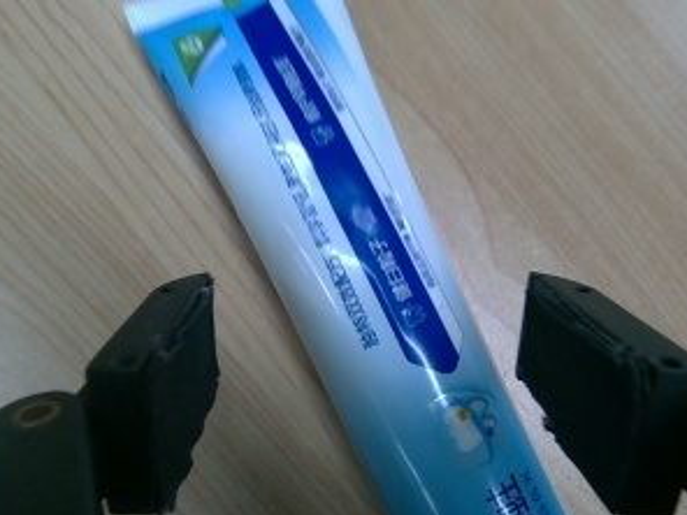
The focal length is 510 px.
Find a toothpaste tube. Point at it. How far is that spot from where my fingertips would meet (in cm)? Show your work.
Where the fingertips would meet: pixel (363, 307), depth ≈ 11.2 cm
Toothpaste tube: pixel (258, 63), depth ≈ 13.3 cm
Ahead = object depth - fingertip depth = 13.3 - 11.2 = 2.1 cm
Right of the fingertips ≈ -2.6 cm
Down from the fingertips ≈ -6.3 cm
Total distance = sqrt(ahead^2 + right^2 + down^2) = sqrt(2.1^2 + (-2.6)^2 + (-6.3)^2) = 7.1 cm
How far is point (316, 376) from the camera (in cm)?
13.8
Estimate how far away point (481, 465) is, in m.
0.103
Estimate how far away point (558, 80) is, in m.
0.152
